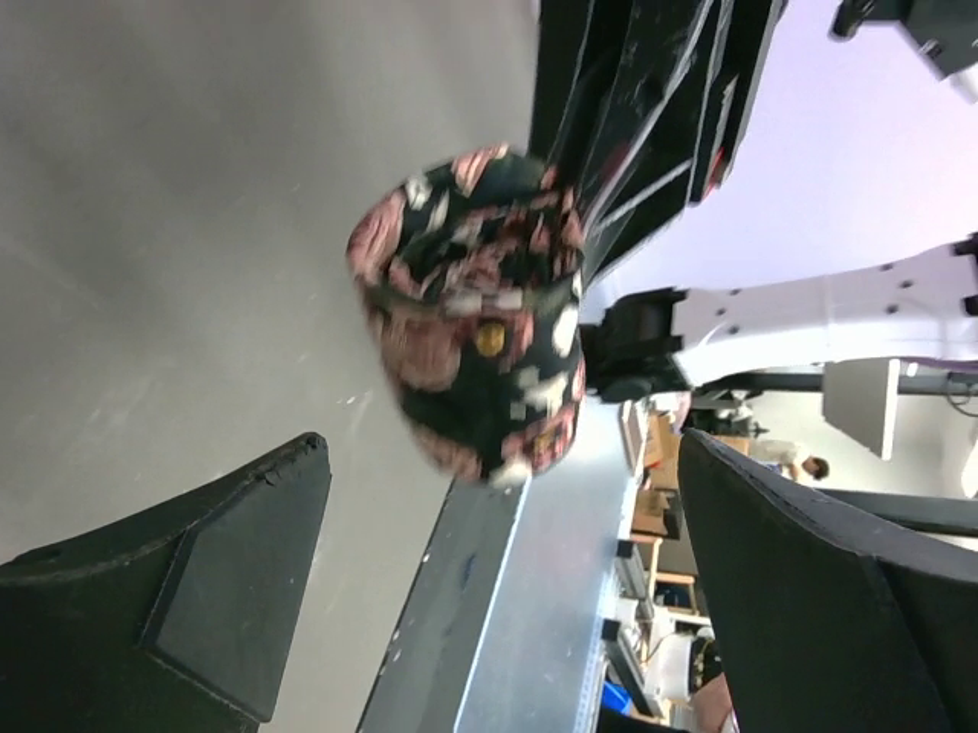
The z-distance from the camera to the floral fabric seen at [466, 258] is 0.184 m.
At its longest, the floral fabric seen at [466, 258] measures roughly 0.096 m.
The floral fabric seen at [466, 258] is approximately 0.055 m in width.
